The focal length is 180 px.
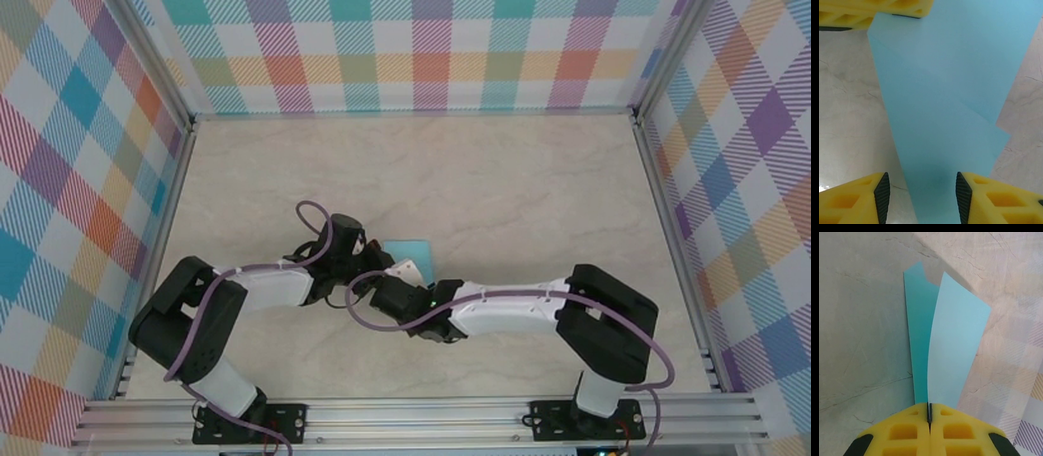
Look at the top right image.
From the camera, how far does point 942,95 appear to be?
0.424 ft

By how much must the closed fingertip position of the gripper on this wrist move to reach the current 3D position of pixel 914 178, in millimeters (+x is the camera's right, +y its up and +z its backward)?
(-7, -9, -29)

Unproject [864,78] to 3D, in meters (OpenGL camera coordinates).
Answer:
(-0.044, 0.022, -0.118)

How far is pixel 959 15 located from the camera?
0.434 feet

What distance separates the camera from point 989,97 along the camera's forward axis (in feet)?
0.455

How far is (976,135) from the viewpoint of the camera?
0.134 meters

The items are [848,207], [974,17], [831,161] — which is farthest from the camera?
[974,17]

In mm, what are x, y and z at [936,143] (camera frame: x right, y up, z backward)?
(4, -22, -127)

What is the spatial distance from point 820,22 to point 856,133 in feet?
0.231

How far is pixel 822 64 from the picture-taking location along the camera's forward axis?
4.43 inches

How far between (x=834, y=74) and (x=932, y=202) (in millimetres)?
106

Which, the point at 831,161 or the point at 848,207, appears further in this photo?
the point at 831,161

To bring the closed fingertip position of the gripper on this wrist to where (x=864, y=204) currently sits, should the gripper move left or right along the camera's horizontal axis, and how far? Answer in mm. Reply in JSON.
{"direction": "left", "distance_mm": 18}

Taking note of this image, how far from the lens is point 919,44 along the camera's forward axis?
0.122 meters

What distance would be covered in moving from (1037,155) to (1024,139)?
16mm

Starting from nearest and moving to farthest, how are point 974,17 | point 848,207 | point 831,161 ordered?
point 848,207 → point 831,161 → point 974,17

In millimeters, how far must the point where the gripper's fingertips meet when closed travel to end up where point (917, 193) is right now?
34

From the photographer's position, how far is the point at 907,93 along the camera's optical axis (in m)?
0.123

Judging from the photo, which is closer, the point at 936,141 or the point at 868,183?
the point at 868,183

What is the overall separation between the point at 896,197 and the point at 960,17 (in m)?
0.131

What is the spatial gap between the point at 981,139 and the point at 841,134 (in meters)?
0.096

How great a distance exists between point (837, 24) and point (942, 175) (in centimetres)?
10.7

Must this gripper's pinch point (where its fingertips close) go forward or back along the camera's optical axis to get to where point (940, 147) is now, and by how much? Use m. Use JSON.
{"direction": "forward", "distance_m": 0.035}

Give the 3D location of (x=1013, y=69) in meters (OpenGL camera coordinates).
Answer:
(0.064, 0.033, -0.145)

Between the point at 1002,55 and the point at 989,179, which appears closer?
the point at 989,179

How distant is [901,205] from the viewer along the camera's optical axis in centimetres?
11.8

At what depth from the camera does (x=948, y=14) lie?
0.129 meters
